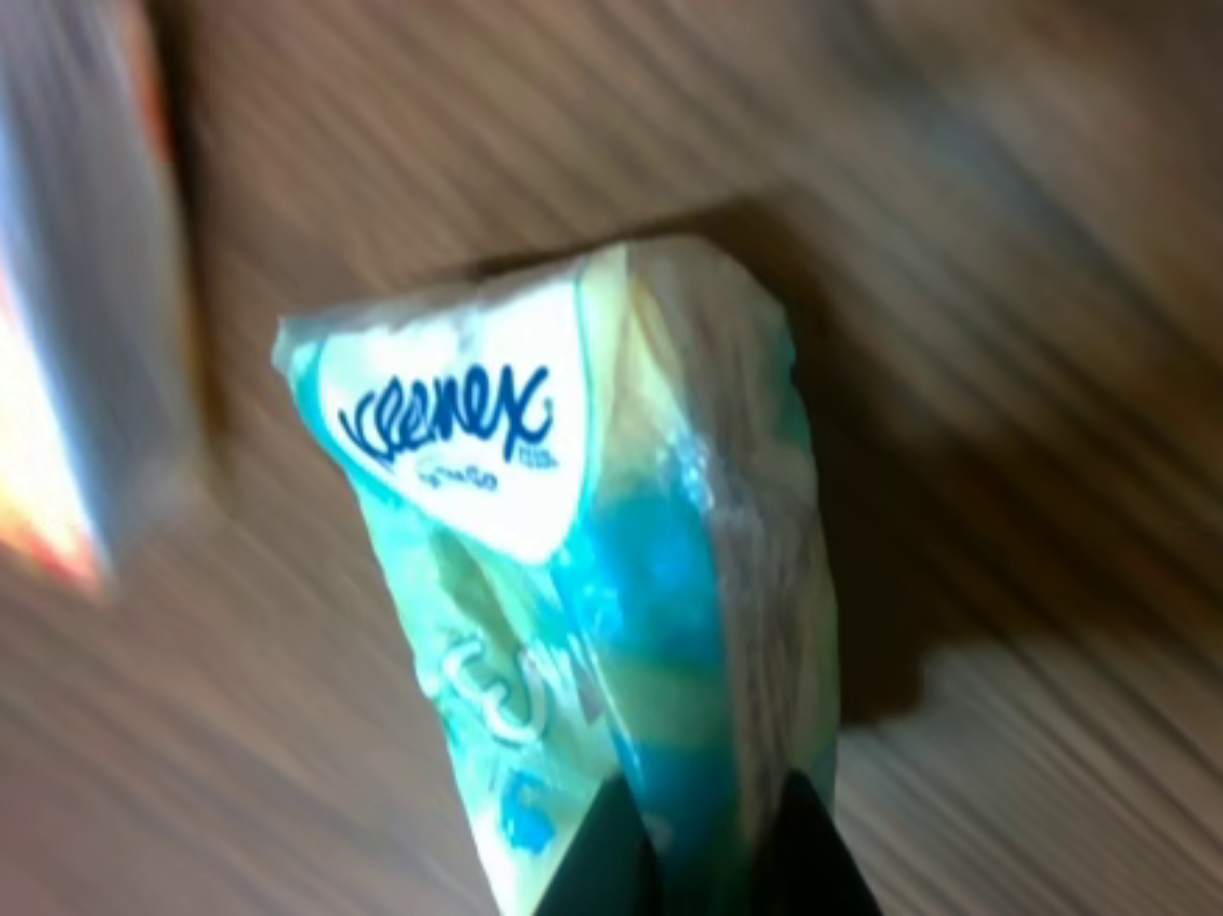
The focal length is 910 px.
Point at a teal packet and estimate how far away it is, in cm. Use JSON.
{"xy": [557, 417], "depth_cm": 6.9}
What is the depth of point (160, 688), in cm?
17.3
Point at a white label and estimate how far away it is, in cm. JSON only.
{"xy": [450, 392], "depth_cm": 7.4}
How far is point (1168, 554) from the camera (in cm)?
9.1
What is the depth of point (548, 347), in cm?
6.9
